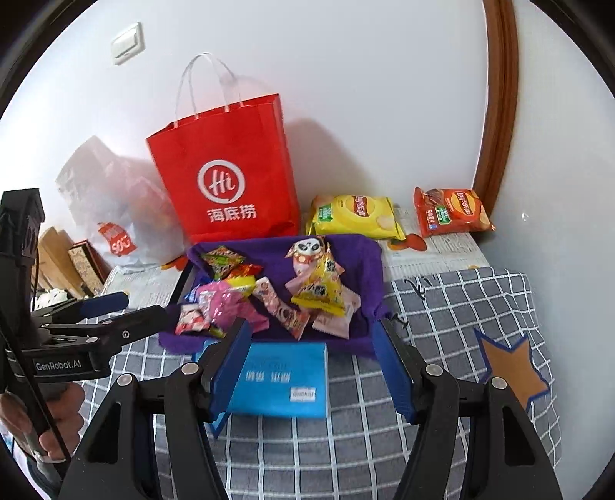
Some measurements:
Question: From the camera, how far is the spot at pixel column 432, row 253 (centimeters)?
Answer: 42

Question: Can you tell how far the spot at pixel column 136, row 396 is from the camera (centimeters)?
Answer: 5

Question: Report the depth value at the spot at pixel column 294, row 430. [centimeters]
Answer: 23

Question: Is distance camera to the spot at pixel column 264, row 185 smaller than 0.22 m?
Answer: No.

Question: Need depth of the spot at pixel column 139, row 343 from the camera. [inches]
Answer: 13

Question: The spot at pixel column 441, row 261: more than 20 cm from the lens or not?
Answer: Yes.

